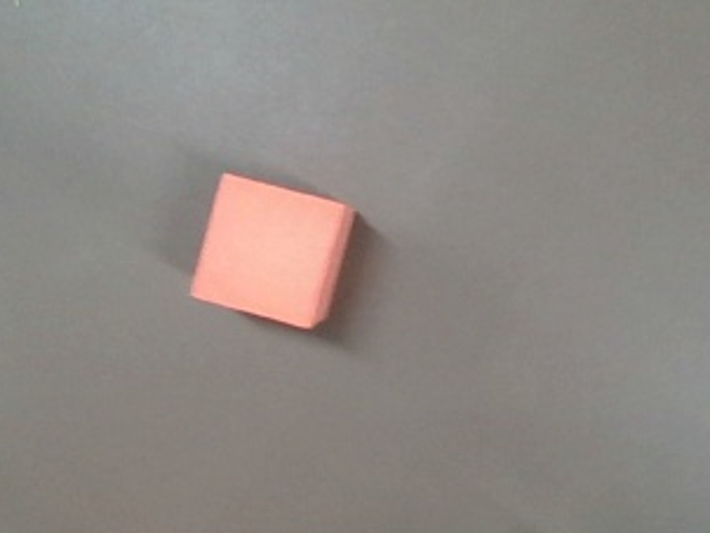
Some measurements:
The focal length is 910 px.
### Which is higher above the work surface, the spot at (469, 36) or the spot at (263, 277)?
The spot at (263, 277)

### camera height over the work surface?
Around 492 mm

